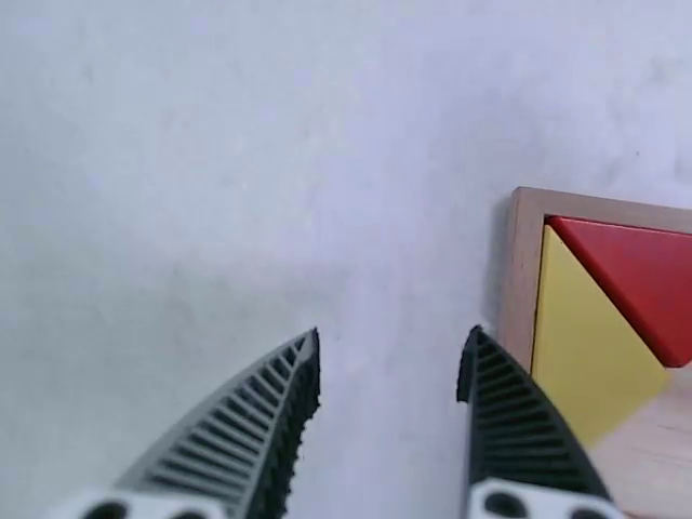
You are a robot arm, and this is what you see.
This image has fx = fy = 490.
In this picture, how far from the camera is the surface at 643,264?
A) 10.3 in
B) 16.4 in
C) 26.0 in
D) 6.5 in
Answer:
D
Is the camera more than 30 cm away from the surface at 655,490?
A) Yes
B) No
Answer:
B
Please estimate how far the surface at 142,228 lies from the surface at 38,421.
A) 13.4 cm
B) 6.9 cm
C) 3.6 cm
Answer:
B
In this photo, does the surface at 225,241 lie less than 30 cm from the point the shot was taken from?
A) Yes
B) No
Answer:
A
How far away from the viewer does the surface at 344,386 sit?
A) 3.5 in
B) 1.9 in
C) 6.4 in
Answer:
C
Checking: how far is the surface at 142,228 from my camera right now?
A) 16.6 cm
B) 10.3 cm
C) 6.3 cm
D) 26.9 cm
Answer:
A
